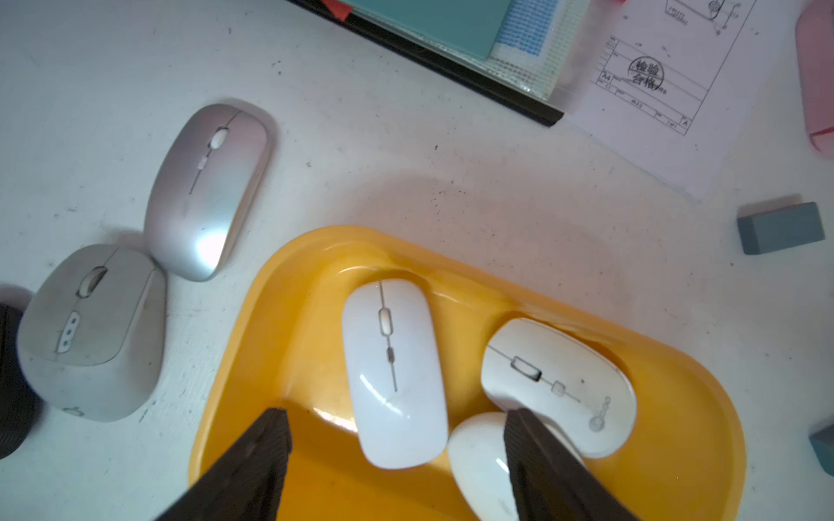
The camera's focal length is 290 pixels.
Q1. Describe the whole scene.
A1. A yellow bin holding white computer mice sits on a pale surface, with the dark fingers of a gripper reaching over it. A silver mouse and a grey mouse lie to the left of the bin. Printed paper, small grey blocks and a few other items are placed around the top and right.

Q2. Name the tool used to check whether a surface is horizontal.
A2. A spirit level

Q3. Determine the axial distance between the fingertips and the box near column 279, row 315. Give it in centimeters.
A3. 8.0 cm

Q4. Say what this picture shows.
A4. It shows a gripper above a yellow bin of white computer mice, with two more mice and other small items on the pale surface around it.

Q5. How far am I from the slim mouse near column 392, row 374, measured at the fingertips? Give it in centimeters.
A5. 8.3 cm

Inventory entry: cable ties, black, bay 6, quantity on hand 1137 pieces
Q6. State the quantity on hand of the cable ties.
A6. There are 1137 pieces of the cable ties on hand.

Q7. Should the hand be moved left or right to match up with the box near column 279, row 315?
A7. left

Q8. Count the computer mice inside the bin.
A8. Three mice

